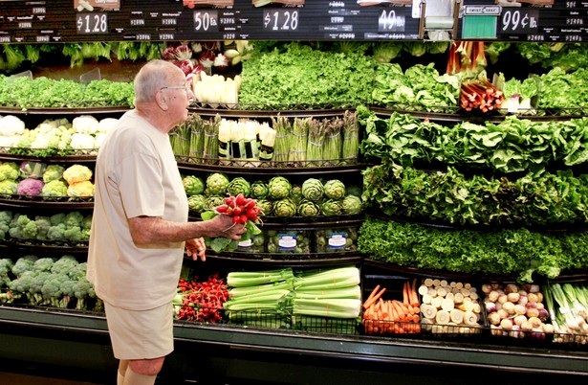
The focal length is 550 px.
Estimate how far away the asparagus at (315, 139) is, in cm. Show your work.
Opposite edges: (316, 119), (313, 165)
True size: about 35.0 cm
Size in pixels = sqrt((316 - 313)^2 + (165 - 119)^2) = 46 px
Depth = focal length * true size / size in pixels = 550 * 35.0 / 46 = 418.5 cm
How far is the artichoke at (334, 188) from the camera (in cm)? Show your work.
Opposite edges: (323, 189), (345, 189)
True size: about 16.3 cm
Size in pixels = 345 - 323 = 22 px
Depth = focal length * true size / size in pixels = 550 * 16.3 / 22 = 407.5 cm
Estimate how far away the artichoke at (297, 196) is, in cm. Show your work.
Opposite edges: (297, 185), (297, 205)
True size: about 15.2 cm
Size in pixels = 205 - 185 = 20 px
Depth = focal length * true size / size in pixels = 550 * 15.2 / 20 = 418.0 cm
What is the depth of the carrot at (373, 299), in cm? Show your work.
Opposite edges: (383, 287), (366, 309)
True size: about 20.7 cm
Size in pixels = sqrt((383 - 366)^2 + (309 - 287)^2) = 28 px
Depth = focal length * true size / size in pixels = 550 * 20.7 / 28 = 406.6 cm
